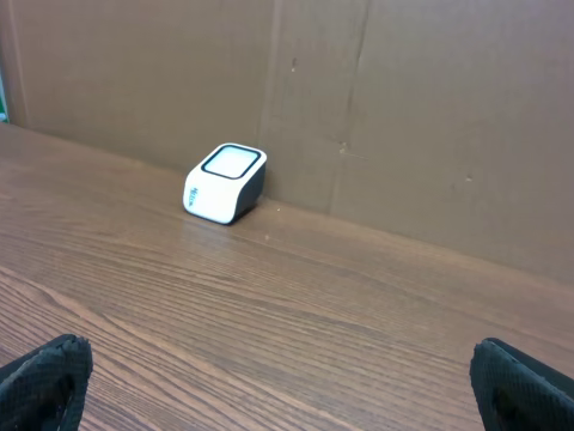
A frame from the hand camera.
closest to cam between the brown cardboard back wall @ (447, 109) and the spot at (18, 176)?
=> the brown cardboard back wall @ (447, 109)
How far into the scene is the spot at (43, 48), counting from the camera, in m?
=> 0.840 m
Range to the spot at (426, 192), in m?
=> 0.592 m
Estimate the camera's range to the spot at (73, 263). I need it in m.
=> 0.438 m
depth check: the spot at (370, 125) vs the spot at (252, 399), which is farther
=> the spot at (370, 125)
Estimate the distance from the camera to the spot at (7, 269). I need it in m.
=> 0.413 m
